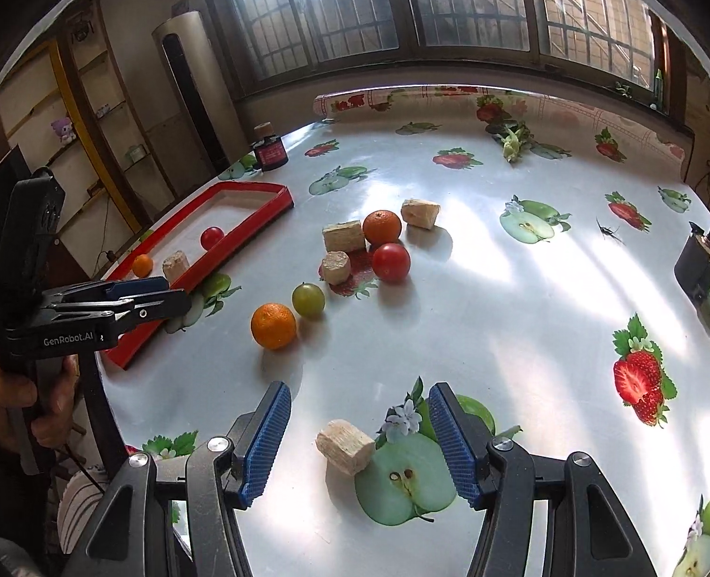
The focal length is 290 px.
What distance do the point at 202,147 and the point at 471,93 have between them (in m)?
1.98

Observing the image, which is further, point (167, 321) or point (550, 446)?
point (167, 321)

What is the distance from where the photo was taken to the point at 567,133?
1.336 feet

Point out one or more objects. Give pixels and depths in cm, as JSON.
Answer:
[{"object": "pale crumbly block", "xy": [344, 444], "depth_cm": 13.5}]

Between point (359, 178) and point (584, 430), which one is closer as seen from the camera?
point (584, 430)

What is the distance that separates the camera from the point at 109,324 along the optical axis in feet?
0.36

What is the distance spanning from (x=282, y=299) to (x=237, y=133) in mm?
2093

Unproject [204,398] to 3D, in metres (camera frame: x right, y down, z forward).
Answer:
(-0.121, 0.085, 0.197)

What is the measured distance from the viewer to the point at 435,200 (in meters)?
0.31

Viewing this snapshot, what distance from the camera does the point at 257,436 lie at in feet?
0.26

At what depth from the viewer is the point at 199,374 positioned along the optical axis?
0.704ft

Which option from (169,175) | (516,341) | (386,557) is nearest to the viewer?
(386,557)

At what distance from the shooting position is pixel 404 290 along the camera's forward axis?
23.0 cm

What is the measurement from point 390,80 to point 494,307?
1.49 m

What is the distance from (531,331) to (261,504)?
21.7 cm

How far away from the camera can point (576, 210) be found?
26.1 cm

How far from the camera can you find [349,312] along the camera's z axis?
227mm

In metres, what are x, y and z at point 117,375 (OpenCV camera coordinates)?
(-0.266, 0.090, 0.231)
